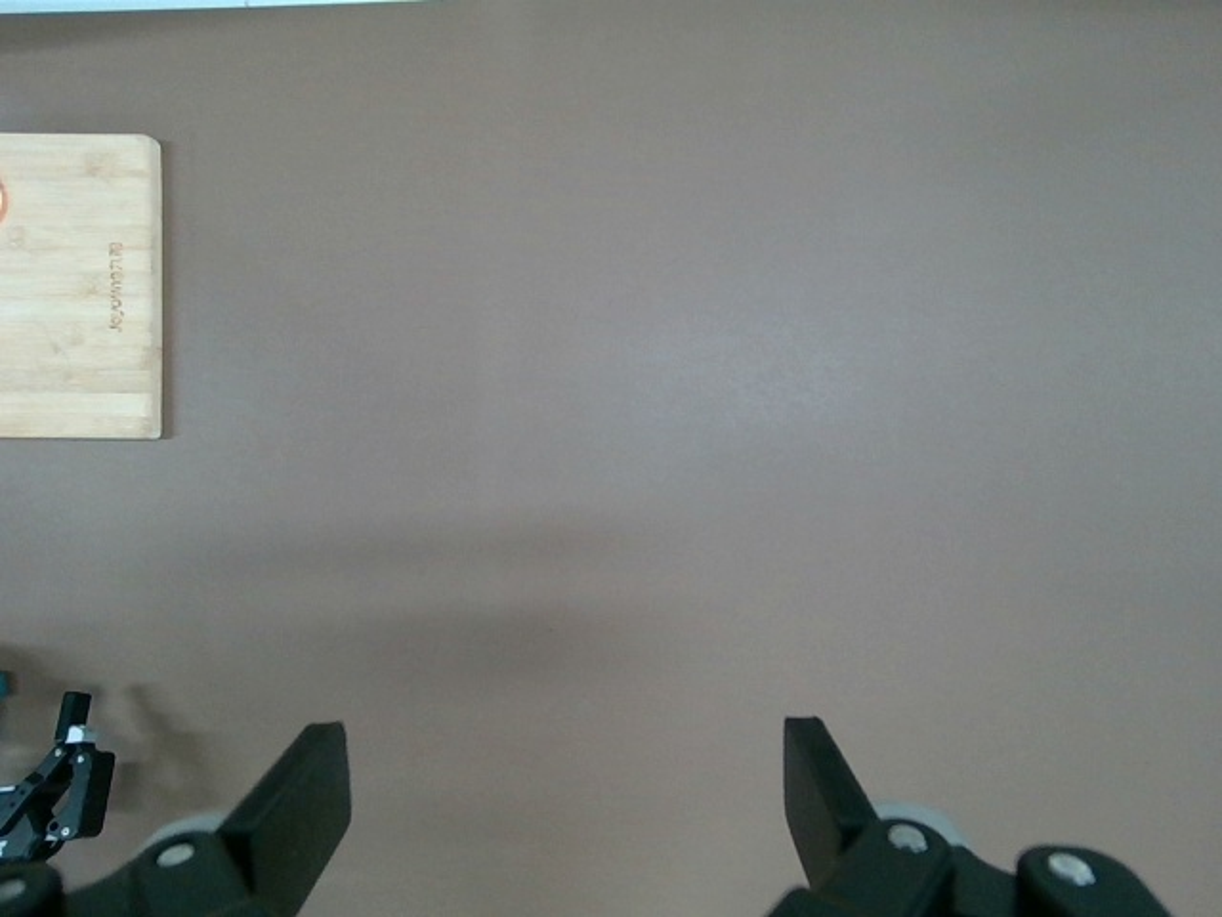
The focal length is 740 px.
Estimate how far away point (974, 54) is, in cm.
57.6
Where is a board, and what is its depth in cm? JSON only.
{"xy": [79, 191], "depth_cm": 57.7}
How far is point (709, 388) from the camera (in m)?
0.589
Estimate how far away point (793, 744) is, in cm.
15.7
